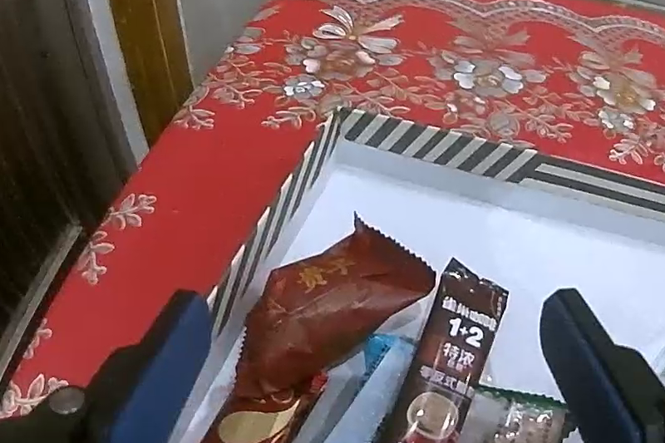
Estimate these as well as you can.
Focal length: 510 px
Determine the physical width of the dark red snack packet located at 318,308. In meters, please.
0.038 meters
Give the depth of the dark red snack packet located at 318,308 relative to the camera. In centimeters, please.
16.4 centimeters
